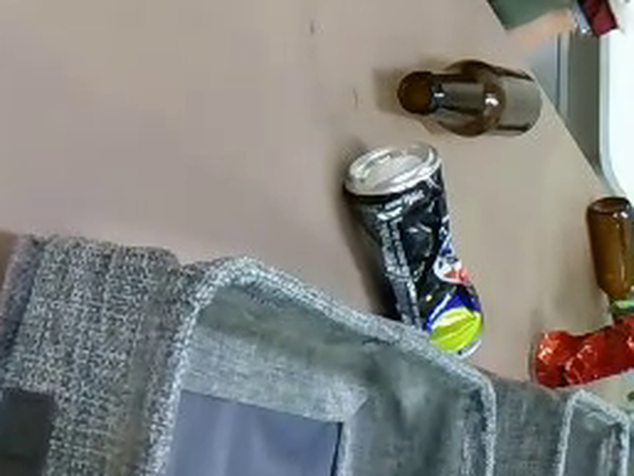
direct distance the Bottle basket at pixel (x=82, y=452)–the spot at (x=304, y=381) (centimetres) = 20
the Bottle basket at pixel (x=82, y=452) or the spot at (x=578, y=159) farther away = spot at (x=578, y=159)
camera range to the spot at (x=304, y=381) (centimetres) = 44
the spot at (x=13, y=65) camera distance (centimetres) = 30
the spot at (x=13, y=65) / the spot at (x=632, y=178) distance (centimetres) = 123
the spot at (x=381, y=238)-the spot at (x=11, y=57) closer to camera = spot at (x=11, y=57)
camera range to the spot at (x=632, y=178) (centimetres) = 137
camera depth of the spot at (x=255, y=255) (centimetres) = 43
